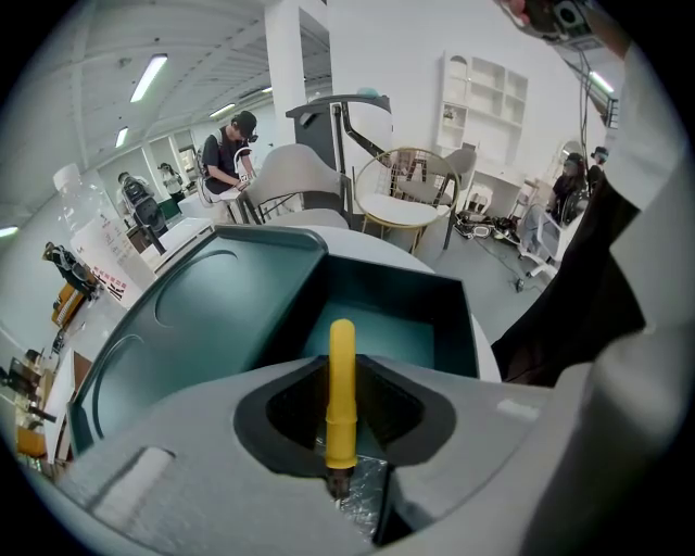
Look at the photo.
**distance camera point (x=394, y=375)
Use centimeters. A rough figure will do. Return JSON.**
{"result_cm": 7}

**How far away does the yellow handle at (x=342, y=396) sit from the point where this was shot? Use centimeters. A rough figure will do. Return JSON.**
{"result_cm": 9}

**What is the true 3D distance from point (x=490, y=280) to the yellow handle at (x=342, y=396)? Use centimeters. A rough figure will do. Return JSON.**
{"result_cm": 147}

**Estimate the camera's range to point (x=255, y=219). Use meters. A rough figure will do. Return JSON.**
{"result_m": 0.76}

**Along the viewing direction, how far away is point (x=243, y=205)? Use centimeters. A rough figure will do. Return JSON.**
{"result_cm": 60}

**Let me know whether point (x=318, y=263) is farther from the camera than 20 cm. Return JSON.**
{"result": false}

